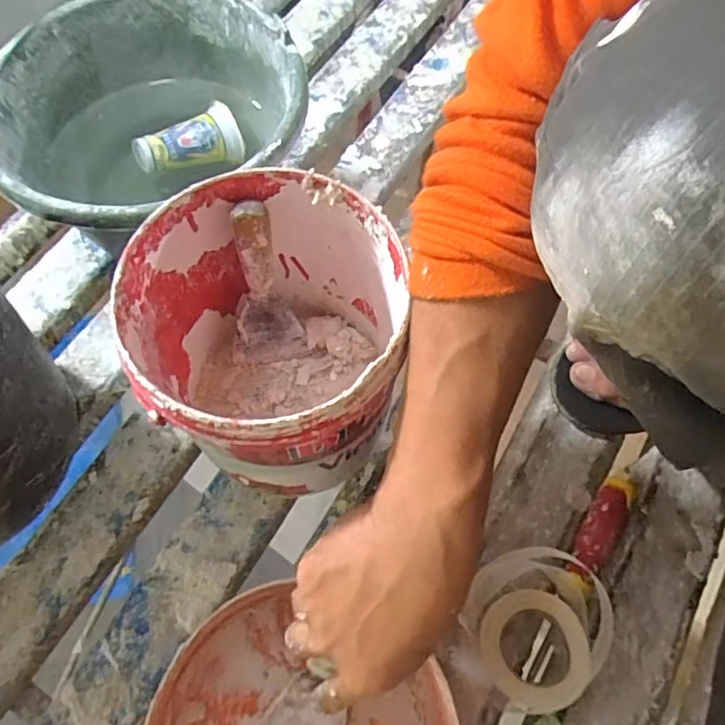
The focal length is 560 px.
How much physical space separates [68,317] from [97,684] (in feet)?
1.055

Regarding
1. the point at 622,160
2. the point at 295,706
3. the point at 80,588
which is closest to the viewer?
the point at 622,160

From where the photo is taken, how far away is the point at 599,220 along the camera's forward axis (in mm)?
177

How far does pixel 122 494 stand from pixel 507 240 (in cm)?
37.0

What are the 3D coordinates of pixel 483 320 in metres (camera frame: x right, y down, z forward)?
(0.061, -0.021, 0.283)

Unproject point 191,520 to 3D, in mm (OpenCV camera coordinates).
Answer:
(-140, 129, 452)

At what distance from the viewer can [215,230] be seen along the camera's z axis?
15.28 inches

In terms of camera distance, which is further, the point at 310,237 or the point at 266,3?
the point at 266,3

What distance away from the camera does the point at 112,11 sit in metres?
0.468

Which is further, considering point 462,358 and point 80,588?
point 80,588

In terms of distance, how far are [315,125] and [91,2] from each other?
242 mm

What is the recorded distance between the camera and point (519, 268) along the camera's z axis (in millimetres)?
274

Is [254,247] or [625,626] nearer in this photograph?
[254,247]

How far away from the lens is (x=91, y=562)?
435 millimetres

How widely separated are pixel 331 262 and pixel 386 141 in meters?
0.250

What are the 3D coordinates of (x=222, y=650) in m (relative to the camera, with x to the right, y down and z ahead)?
(-0.101, 0.207, 0.399)

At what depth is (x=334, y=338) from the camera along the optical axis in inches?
19.06

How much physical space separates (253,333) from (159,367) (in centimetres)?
9.6

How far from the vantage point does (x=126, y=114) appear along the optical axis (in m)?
0.510

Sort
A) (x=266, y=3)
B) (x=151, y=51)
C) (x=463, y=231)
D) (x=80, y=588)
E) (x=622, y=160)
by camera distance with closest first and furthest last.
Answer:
(x=622, y=160), (x=463, y=231), (x=80, y=588), (x=151, y=51), (x=266, y=3)

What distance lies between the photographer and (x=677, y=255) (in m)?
0.161

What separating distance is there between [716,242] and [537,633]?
38.7 centimetres

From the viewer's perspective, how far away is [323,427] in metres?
0.301
